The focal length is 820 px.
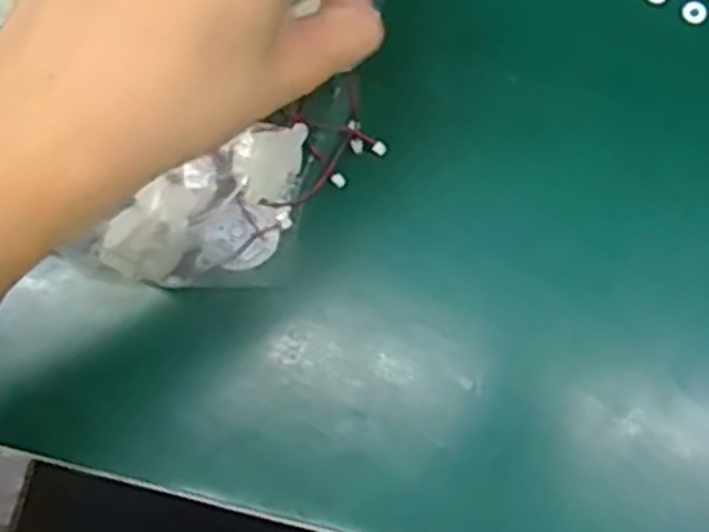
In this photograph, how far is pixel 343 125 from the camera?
14.84 inches

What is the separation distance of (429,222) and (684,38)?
0.15m

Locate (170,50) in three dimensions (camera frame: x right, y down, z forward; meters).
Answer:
(-0.049, -0.059, 0.237)

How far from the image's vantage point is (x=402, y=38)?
382mm

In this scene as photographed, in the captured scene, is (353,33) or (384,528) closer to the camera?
(353,33)

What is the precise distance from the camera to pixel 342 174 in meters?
0.37

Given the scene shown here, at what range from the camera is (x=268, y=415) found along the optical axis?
36.9 cm

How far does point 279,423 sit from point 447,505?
0.268 feet

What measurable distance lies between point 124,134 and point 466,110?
0.588 feet

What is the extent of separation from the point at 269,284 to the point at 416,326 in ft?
0.22

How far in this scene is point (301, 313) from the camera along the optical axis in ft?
1.25

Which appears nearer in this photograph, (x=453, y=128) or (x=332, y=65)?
(x=332, y=65)

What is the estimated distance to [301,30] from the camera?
0.27m

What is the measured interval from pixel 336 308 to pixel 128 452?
4.40 inches

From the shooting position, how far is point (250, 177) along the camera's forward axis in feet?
1.16

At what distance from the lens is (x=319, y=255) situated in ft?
1.25

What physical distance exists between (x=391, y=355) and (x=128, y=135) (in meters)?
0.17

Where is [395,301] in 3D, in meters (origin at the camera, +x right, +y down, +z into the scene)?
(0.021, 0.016, 0.382)

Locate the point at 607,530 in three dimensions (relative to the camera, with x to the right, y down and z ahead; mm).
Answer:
(115, 121, 360)

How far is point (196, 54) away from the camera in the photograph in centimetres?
24.1

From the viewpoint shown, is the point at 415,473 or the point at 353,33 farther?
the point at 415,473
